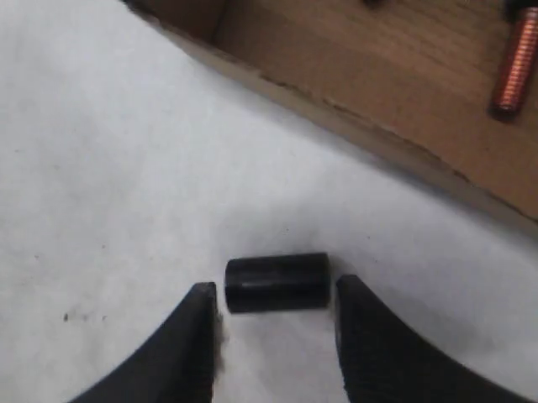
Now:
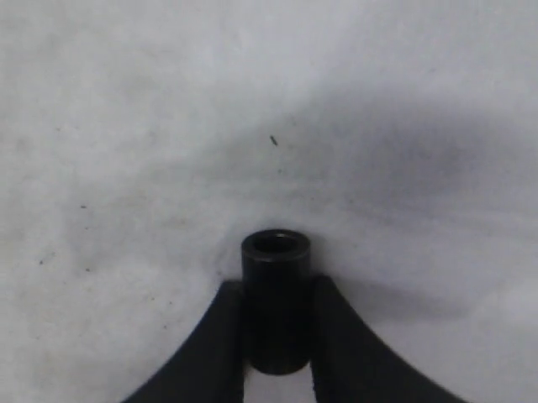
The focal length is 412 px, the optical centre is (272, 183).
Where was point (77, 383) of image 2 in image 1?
out of view
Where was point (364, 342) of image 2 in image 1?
on the gripper
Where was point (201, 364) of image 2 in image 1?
on the gripper
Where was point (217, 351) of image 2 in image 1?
on the gripper
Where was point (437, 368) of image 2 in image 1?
out of view
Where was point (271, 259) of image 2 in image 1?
moved
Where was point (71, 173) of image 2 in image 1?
out of view
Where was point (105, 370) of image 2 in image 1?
out of view
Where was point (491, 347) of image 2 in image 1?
out of view
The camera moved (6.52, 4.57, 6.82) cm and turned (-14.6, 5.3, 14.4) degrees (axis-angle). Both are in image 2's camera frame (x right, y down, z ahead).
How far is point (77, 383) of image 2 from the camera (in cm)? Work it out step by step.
In image 1: out of view, so can't triangulate
Depth by eye ≈ 11.9 cm
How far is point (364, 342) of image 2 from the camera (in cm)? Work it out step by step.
In image 1: it moves with the camera, so can't triangulate
Depth by eye ≈ 8.2 cm
